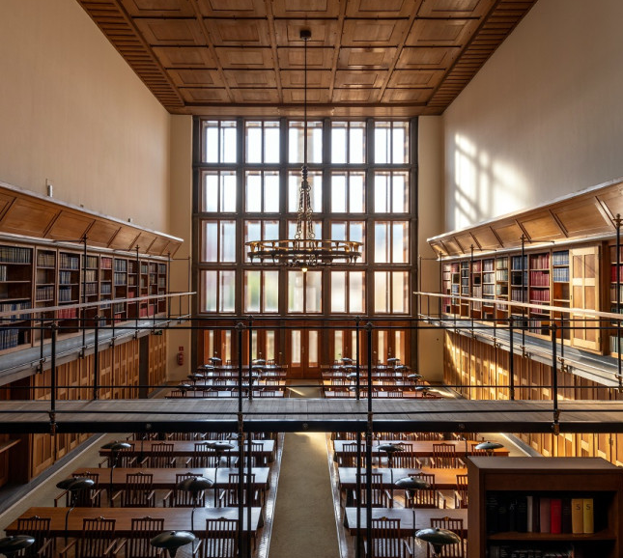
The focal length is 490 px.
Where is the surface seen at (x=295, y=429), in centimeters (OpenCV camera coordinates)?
(-14, 130, 421)

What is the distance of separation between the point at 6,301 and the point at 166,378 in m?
7.79

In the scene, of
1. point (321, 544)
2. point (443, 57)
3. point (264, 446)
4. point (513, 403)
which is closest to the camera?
point (513, 403)

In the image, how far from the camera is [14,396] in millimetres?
7211

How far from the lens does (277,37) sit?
9824 mm

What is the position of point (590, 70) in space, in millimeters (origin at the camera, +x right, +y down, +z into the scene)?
(3870, -2886, 6770)

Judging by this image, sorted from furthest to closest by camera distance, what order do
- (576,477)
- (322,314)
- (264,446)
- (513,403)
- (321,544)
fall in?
1. (322,314)
2. (264,446)
3. (321,544)
4. (513,403)
5. (576,477)

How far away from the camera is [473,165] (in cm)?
1157

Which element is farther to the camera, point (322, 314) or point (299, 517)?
point (322, 314)

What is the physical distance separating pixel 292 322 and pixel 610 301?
30.4ft

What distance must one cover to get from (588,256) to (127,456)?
7.33 metres

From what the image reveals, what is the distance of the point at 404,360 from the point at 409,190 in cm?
499

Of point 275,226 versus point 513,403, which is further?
point 275,226

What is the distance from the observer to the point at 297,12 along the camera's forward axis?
29.3 ft

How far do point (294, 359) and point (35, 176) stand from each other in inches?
348

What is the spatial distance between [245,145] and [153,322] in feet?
19.6

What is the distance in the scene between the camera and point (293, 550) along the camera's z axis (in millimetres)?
5643

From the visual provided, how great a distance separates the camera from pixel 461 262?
1230cm

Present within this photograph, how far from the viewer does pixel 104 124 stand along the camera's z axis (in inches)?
378

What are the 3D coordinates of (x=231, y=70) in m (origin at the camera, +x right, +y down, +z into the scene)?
(-1.89, -4.90, 11.44)

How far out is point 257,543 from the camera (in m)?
5.67

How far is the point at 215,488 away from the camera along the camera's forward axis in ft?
19.2

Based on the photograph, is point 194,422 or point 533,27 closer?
point 194,422
